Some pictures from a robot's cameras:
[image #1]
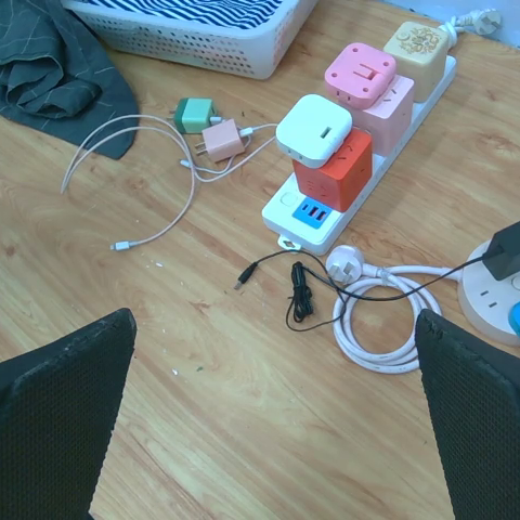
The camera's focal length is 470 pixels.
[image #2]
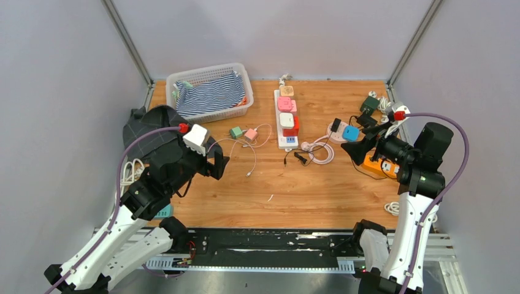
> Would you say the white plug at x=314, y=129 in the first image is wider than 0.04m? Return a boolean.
true
